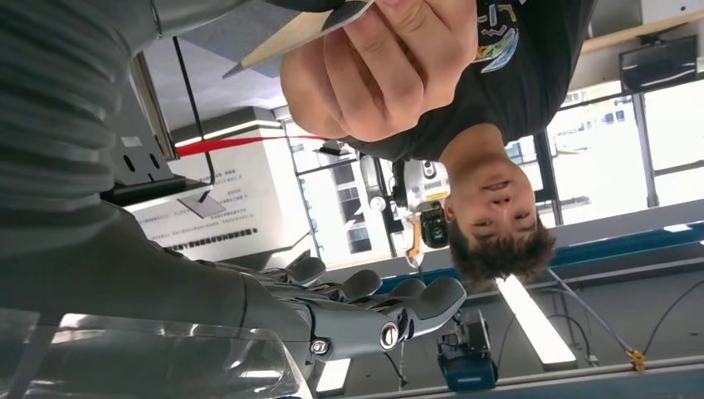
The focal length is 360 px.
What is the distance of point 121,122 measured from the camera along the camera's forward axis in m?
0.980
